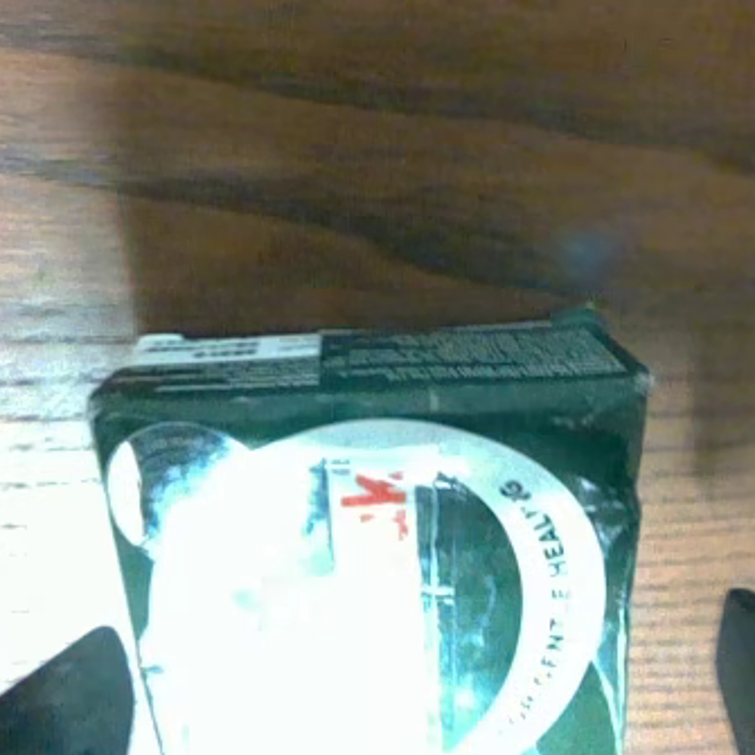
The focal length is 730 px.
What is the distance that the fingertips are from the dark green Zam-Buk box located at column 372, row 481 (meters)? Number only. 0.031
